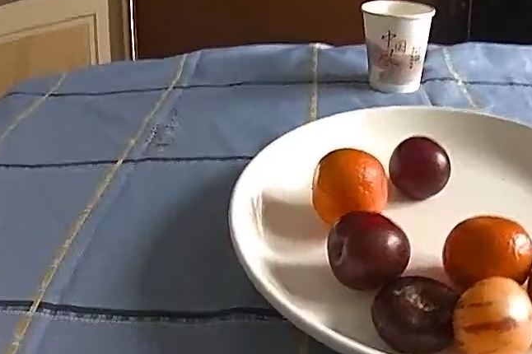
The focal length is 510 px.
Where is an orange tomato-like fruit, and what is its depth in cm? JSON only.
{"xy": [487, 244], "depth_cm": 23.1}
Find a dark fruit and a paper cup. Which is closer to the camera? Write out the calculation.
Dark fruit: pixel (369, 249), depth ≈ 23.6 cm
Paper cup: pixel (396, 30), depth ≈ 45.1 cm
Compare the depths: 23.6 < 45.1
Answer: dark fruit
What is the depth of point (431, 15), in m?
0.46
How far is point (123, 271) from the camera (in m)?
0.28
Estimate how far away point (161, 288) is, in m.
0.27
